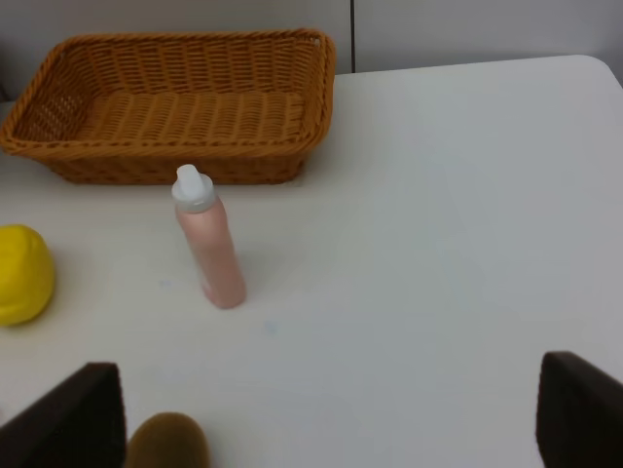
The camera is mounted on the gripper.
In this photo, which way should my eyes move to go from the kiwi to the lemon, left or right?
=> left
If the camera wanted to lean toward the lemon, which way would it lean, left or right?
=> left
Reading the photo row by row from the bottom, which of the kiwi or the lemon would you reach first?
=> the kiwi
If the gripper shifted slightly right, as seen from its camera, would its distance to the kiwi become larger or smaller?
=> larger
